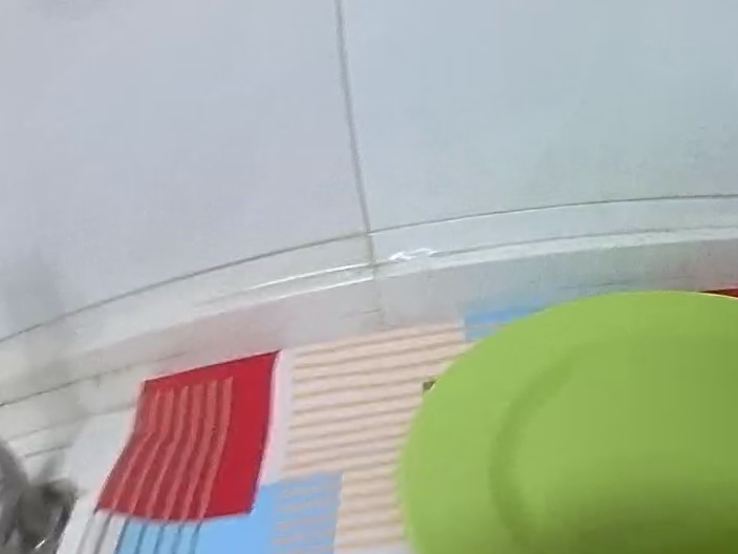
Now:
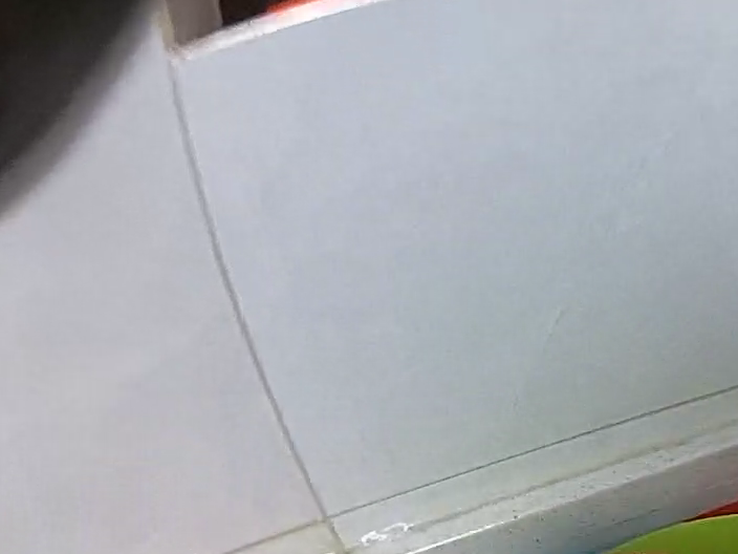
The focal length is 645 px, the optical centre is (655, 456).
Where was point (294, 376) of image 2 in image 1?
[372, 109]
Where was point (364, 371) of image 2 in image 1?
[426, 115]
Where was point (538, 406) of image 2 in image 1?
[555, 171]
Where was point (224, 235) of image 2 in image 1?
out of view
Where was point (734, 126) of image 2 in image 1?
out of view
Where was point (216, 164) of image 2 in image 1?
out of view
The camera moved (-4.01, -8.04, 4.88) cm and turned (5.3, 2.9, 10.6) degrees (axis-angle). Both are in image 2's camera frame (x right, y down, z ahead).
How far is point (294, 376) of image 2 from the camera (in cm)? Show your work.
Same point in image 1: (372, 109)
Lens distortion: too large to triangulate
Depth ≈ 20.0 cm
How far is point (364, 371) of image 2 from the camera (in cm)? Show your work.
Same point in image 1: (426, 115)
Lens distortion: too large to triangulate
Depth ≈ 21.2 cm
